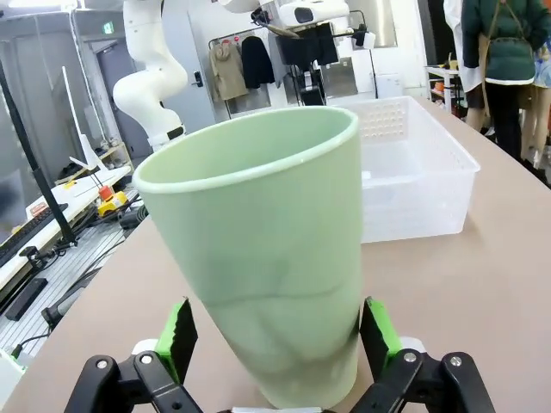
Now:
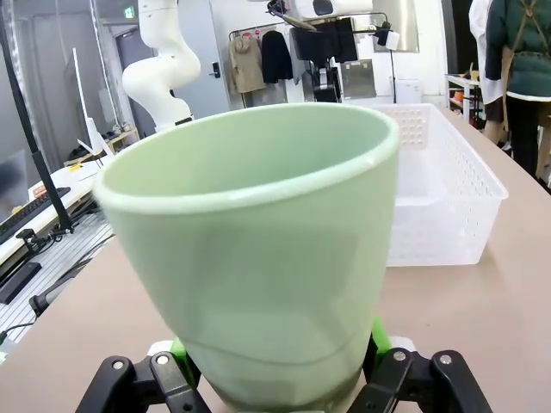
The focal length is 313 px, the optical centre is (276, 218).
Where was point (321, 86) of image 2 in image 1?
[307, 88]
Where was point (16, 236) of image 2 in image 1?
[19, 254]
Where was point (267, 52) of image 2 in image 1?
[247, 58]
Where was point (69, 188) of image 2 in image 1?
[66, 204]
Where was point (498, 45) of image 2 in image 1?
[474, 33]
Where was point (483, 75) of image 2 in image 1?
[461, 64]
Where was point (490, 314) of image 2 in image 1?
[475, 273]
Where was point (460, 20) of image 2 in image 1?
[435, 12]
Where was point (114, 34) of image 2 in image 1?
[94, 51]
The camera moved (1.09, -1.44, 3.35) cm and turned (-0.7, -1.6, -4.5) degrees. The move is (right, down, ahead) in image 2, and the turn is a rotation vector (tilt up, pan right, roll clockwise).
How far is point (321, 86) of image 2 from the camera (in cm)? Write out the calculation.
Same point in image 1: (307, 88)
Lens distortion: too large to triangulate
Depth by eye ~ 37.7 cm
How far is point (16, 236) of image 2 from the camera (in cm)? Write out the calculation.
Same point in image 1: (19, 254)
Lens distortion: too large to triangulate
Depth by eye ~ 67.5 cm
